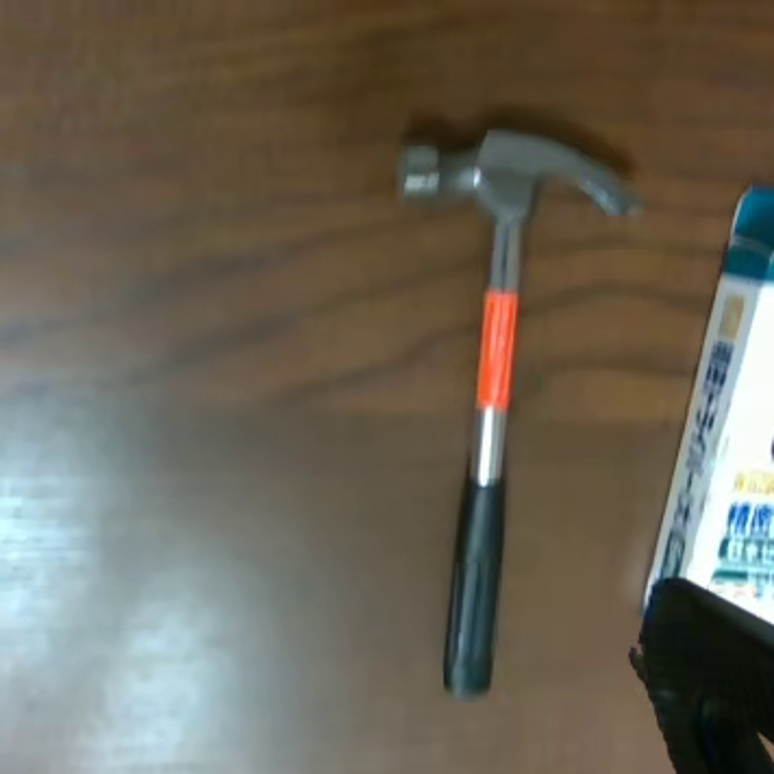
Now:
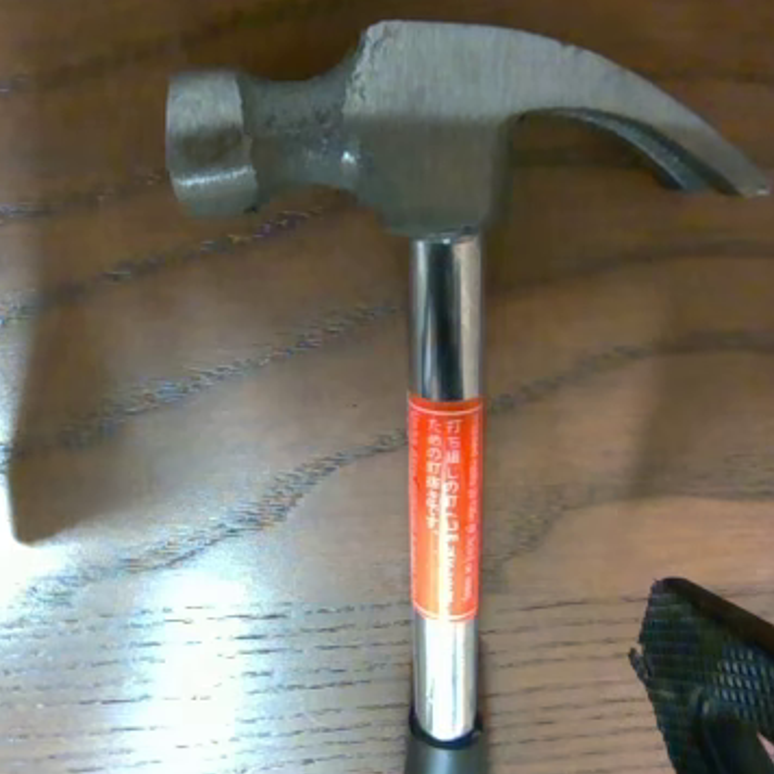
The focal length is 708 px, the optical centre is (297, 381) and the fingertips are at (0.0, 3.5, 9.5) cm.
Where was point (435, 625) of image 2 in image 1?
[489, 410]
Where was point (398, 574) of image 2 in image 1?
[466, 398]
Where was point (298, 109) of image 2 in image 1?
[458, 161]
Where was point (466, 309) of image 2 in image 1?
[515, 253]
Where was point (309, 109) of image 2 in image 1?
[462, 161]
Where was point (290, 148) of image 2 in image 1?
[453, 175]
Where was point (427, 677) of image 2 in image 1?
[480, 445]
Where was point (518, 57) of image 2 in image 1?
[545, 150]
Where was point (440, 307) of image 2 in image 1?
[504, 250]
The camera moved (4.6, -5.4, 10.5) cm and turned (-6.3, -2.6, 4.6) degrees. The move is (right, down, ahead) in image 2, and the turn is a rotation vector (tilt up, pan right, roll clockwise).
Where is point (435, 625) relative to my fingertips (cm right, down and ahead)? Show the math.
Same point in image 1: (489, 410)
Lens distortion: small
With the camera's turn undone = (489, 410) rotated by (6.3, 2.6, -4.6) degrees = (523, 315)
Disparity in y = 315 − 625 = -310 px
Pixels from centre = 315 − 381 = -66 px
Depth = (focal length × move down − pixels from centre × move ahead) / disparity = (708 × (-5.4) − (-66) × 10.5) / (-310) = (-3823.2 − (-693)) / (-310) = -3130.2 / (-310) = 10.1 cm
Right of the camera = (x − centre x) × depth / focal length = (435 − 297) × 10.1 / 708 = 2.0 cm
Down from the camera = (y − centre y) × depth / focal length = (625 − 381) × 10.1 / 708 = 3.5 cm
From the fingertips = (right, down, depth) − fingertips = (2.0, 3.5, 10.1) − (0.0, 3.5, 9.5) = (2.0, 0.0, 0.6) cm
Would closing now pinch that exact spot? maybe
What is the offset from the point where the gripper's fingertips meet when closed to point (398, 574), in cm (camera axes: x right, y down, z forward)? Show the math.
Same point in image 1: (466, 398)
Lens distortion: small
With the camera's turn undone = (466, 398) rotated by (6.3, 2.6, -4.6) degrees = (499, 305)
Disparity in y = 305 − 574 = -269 px
Pixels from centre = 305 − 381 = -76 px
Depth = (focal length × move down − pixels from centre × move ahead) / disparity = (708 × (-5.4) − (-76) × 10.5) / (-269) = (-3823.2 − (-798)) / (-269) = -3025.2 / (-269) = 11.2 cm
Right of the camera = (x − centre x) × depth / focal length = (398 − 297) × 11.2 / 708 = 1.6 cm
Down from the camera = (y − centre y) × depth / focal length = (574 − 381) × 11.2 / 708 = 3.1 cm
From the fingertips = (right, down, depth) − fingertips = (1.6, 3.1, 11.2) − (0.0, 3.5, 9.5) = (1.6, -0.4, 1.7) cm
Would closing now pinch that exact spot? no
